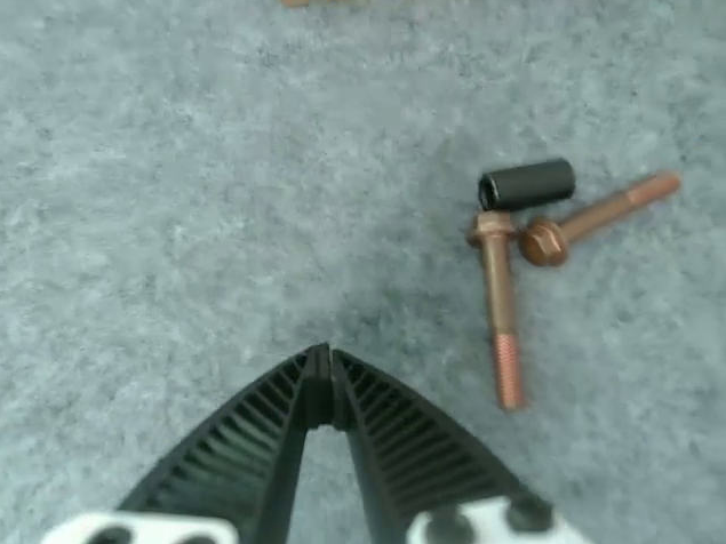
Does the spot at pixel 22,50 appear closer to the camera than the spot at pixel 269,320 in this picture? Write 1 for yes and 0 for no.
0
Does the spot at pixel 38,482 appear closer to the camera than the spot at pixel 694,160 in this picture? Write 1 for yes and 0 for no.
1
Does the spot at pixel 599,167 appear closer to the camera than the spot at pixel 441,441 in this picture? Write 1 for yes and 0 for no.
0
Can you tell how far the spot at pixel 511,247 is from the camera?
211 millimeters
